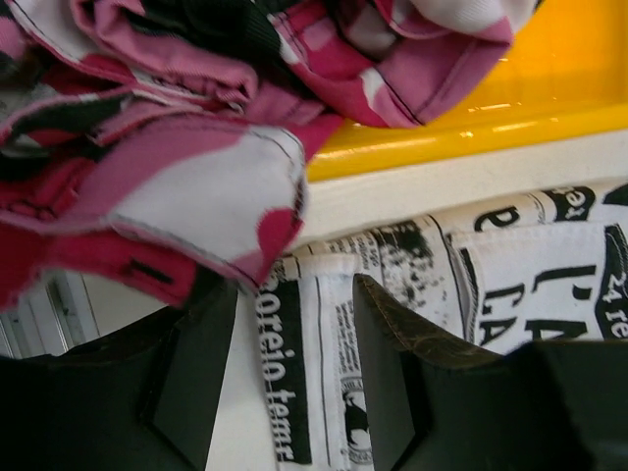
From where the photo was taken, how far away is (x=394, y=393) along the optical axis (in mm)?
74

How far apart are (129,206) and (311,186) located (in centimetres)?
12.5

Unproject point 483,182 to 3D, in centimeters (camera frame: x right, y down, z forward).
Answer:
(10.4, -3.4, 22.6)

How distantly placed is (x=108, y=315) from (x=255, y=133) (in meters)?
0.136

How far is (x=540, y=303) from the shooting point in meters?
0.230

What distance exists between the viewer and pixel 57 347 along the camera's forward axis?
191mm

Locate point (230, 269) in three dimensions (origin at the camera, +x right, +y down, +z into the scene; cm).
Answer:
(-1.7, 0.7, 8.4)

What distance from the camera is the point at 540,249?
0.738ft

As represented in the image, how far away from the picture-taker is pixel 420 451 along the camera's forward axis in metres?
0.066

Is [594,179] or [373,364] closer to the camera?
[373,364]

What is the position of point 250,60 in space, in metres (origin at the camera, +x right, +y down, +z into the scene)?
(-0.016, -0.053, 0.113)

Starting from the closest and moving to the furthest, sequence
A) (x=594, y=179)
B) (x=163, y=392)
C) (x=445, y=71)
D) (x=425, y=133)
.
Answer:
(x=163, y=392) < (x=445, y=71) < (x=425, y=133) < (x=594, y=179)

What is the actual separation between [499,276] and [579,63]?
0.436 feet

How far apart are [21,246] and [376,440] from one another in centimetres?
9.8

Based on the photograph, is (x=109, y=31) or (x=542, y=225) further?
(x=542, y=225)

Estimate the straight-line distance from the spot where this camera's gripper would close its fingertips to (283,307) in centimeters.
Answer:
4.4

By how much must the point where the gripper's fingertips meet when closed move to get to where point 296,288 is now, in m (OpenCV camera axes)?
(0.001, 0.007, 0.038)

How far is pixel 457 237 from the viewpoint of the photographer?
8.33 inches

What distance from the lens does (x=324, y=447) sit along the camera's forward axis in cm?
20.8

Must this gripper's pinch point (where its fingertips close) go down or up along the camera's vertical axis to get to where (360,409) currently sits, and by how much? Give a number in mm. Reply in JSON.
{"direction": "down", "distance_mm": 74}

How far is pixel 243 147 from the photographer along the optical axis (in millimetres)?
92

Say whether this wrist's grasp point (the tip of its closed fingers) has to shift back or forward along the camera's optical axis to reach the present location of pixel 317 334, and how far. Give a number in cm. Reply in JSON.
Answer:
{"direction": "forward", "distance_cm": 4.4}

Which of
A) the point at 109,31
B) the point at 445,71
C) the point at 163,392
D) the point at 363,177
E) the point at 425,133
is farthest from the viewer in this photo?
the point at 363,177

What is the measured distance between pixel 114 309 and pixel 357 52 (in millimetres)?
157

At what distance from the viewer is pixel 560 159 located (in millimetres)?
239

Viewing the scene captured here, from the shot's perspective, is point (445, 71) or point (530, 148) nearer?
point (445, 71)
